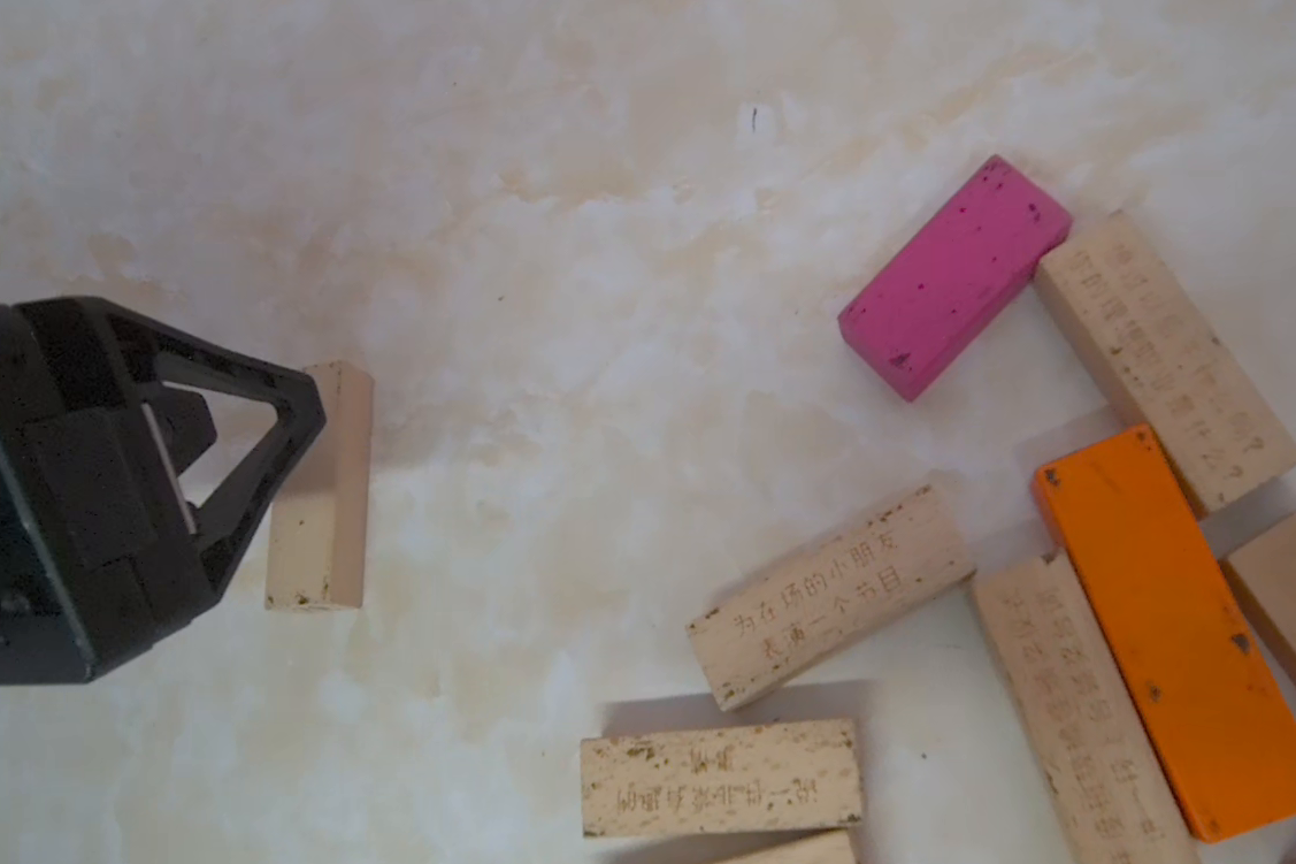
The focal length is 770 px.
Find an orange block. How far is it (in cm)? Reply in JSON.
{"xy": [1241, 766], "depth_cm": 17.6}
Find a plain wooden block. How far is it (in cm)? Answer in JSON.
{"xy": [850, 583], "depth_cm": 20.3}
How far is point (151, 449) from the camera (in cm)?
14.1
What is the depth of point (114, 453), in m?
0.137
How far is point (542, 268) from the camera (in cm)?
26.1
